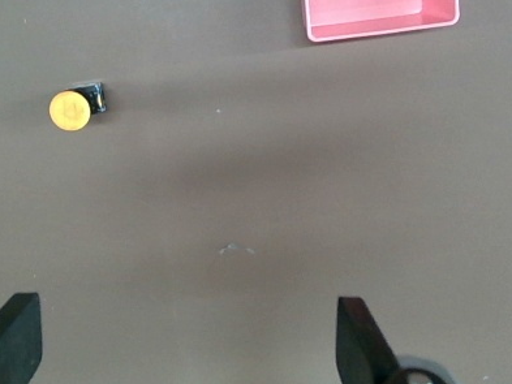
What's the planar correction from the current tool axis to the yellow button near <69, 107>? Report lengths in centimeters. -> left by 13.8 cm, up by 4.0 cm
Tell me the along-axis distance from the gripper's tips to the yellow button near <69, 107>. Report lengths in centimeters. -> about 32.9 cm
